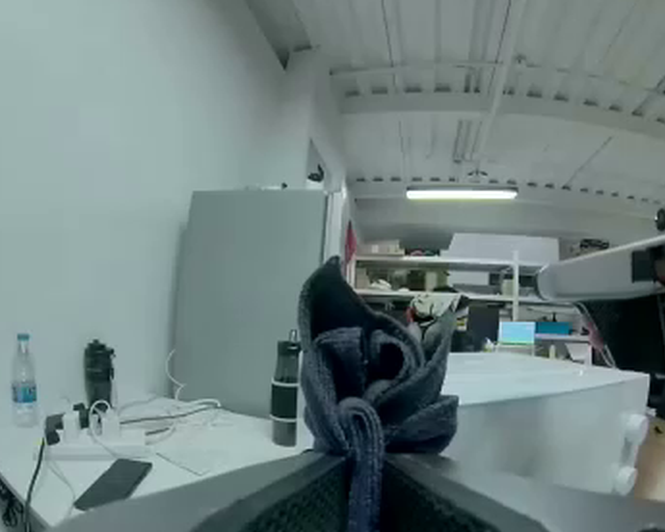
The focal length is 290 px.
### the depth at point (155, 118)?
About 0.95 m from the camera.

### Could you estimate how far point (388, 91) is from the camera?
Its depth is about 2.27 m.

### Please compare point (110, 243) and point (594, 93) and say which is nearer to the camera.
Point (110, 243).

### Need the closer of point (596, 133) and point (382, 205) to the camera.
Point (596, 133), it seems.

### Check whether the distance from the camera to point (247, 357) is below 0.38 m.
No

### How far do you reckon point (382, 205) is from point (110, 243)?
Close to 3.66 m.

